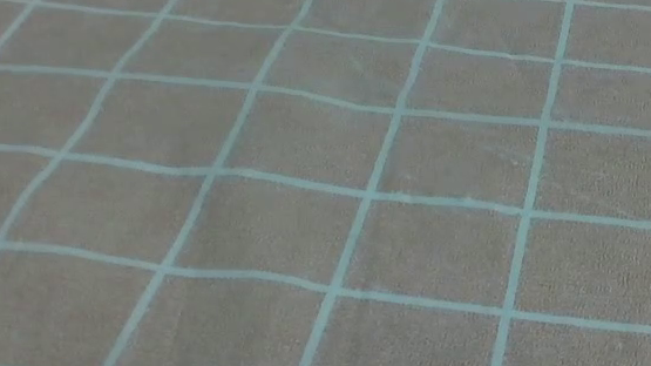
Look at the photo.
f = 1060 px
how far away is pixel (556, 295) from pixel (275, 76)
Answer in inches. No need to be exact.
5
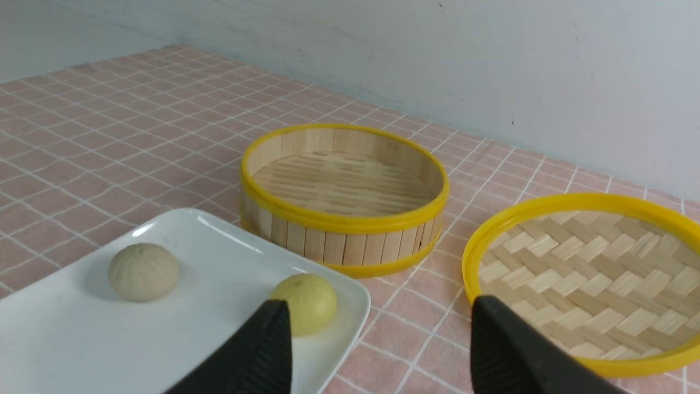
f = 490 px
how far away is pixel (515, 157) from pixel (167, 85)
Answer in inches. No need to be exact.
24
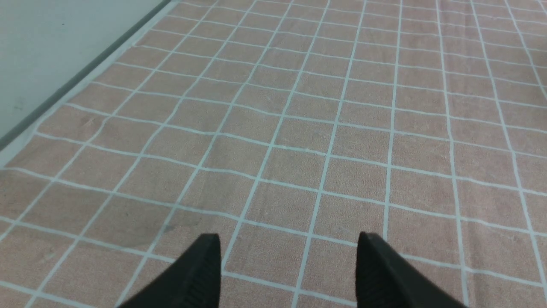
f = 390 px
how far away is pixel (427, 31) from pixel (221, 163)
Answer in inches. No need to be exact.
12
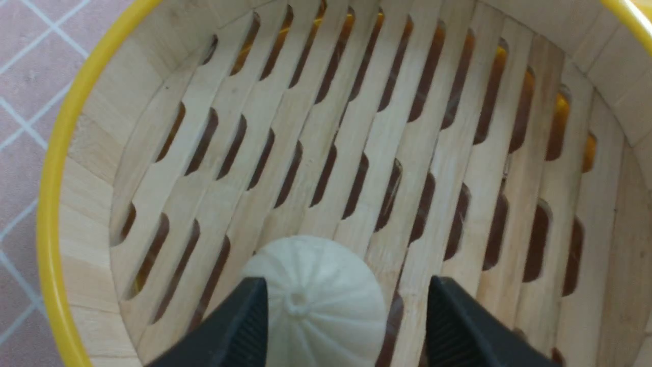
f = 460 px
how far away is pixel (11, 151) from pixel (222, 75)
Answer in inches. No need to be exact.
5
